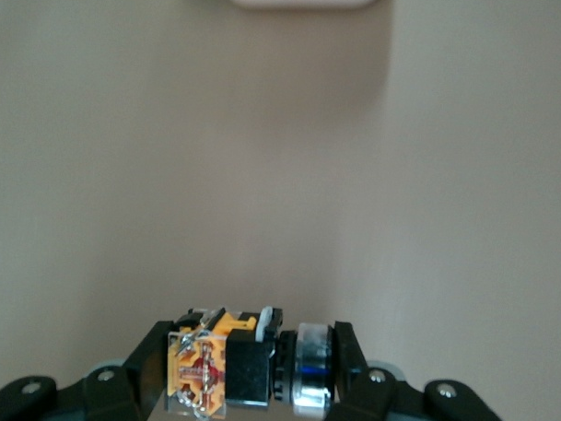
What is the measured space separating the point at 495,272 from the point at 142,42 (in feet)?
1.410

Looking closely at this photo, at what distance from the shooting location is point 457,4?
36.8cm

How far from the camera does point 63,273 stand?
1.104ft

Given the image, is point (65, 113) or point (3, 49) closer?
point (65, 113)

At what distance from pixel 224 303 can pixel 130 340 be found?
3.50 inches

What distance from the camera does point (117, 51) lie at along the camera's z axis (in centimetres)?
40.7

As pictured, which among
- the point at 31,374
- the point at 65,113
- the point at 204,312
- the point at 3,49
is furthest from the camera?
the point at 3,49

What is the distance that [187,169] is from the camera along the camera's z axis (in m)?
0.352

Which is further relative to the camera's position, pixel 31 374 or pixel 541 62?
pixel 541 62

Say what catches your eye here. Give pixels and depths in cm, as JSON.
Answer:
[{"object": "orange switch", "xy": [199, 374], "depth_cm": 13.1}]

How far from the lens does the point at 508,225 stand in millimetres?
298

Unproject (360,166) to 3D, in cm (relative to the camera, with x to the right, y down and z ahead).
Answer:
(7.4, -4.1, 33.0)

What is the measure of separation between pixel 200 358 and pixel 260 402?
2.7 centimetres

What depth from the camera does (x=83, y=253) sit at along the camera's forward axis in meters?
0.340

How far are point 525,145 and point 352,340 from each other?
0.932 feet

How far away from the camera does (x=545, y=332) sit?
10.72 inches

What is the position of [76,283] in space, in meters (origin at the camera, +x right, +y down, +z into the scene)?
(-0.191, 0.068, 0.332)

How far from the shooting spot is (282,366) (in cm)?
13.0
